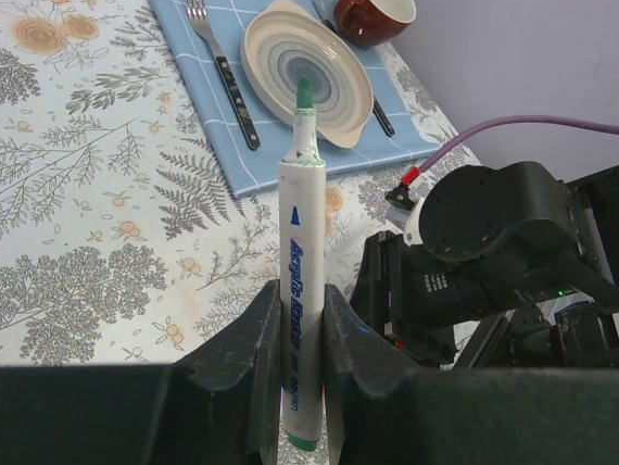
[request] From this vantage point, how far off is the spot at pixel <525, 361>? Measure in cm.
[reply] 53.1 cm
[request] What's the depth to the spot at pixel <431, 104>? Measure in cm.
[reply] 70.0 cm
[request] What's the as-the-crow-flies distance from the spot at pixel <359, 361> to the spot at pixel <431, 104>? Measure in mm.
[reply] 689 mm
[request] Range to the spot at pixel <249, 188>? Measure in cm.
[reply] 42.6 cm
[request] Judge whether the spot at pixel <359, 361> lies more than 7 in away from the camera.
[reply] no
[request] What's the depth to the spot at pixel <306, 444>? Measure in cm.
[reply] 12.4 cm
